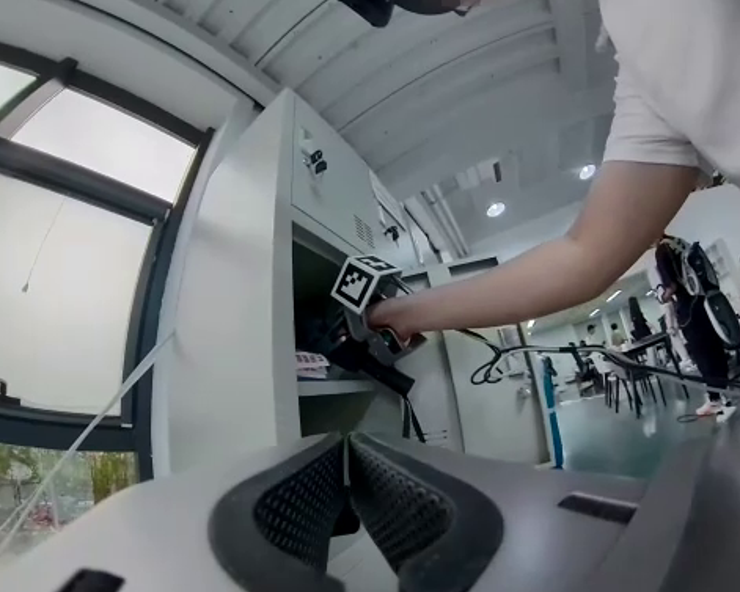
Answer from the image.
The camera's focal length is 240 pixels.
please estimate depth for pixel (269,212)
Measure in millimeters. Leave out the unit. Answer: 295
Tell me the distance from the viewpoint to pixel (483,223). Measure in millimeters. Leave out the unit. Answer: 5788
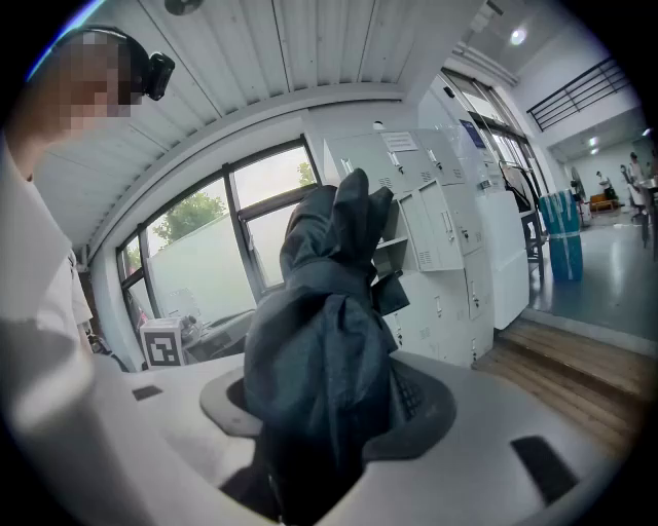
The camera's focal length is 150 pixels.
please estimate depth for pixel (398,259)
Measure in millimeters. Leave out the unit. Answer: 1027
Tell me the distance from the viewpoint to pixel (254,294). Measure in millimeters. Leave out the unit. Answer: 1409
